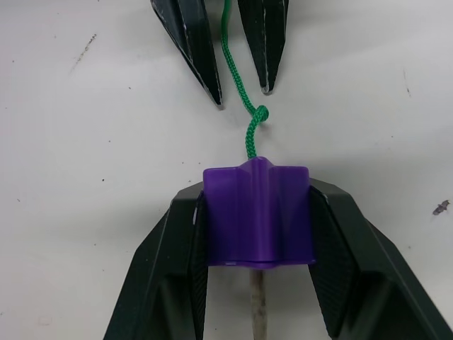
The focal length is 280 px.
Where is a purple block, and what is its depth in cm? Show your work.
Position in the image: (257, 200)
Edge pixels: (254, 158), (261, 268)
Size in pixels = √((261 - 254)² + (268 - 158)²) = 110 px
True size ≈ 2.9 cm
Distance from the camera = focal length × true size / size in pixels = 280 × 2.9 / 110 = 7.4 cm
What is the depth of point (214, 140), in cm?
10.6
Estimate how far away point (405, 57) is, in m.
0.111
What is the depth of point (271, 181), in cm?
7.7
